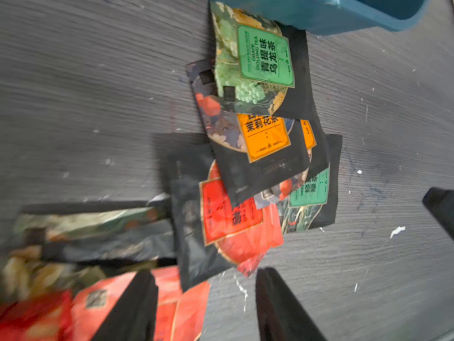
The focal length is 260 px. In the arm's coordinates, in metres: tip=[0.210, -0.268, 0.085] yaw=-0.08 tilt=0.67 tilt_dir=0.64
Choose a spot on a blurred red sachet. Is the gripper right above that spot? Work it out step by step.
Blurred red sachet: at (17, 336)
Spot straight below the gripper: (145, 231)
Gap right in the picture ~ -0.059 m
Gap up in the picture ~ -0.018 m
Picture right, in the arm's axes = (cos(yaw), sin(yaw)) = (cos(-0.08), sin(-0.08)) = (0.997, -0.080)
Picture up, in the arm's axes = (-sin(yaw), cos(yaw)) = (0.080, 0.997)
Move = gap right * picture right + gap up * picture up = -0.059 * (0.997, -0.080) + (-0.018) * (0.080, 0.997) = (-0.060, -0.013) m
Target = tip + move = (0.210, -0.268) + (-0.060, -0.013) = (0.150, -0.281) m
Length of the move = sqrt((-0.060)**2 + (-0.013)**2) = 0.061 m
Lined up (within 0.02 m)? 0.061 >= 0.02, so no
